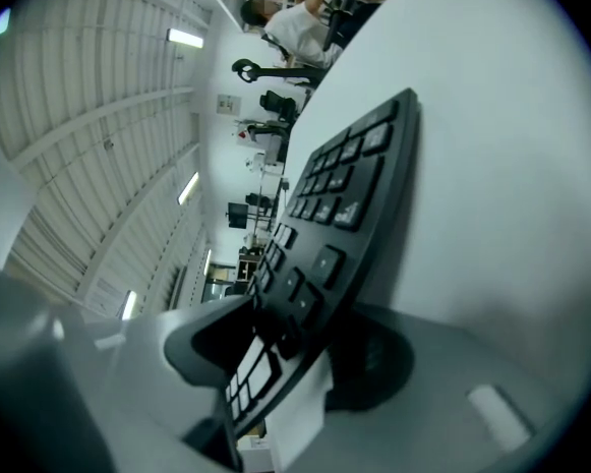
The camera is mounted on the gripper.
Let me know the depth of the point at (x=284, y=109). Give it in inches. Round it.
91

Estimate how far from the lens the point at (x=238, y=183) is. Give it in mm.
4288

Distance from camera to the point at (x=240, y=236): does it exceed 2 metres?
Yep

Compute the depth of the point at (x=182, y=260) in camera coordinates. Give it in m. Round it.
3.92

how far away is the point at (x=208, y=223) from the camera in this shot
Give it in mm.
5267

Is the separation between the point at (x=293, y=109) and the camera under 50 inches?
Nope

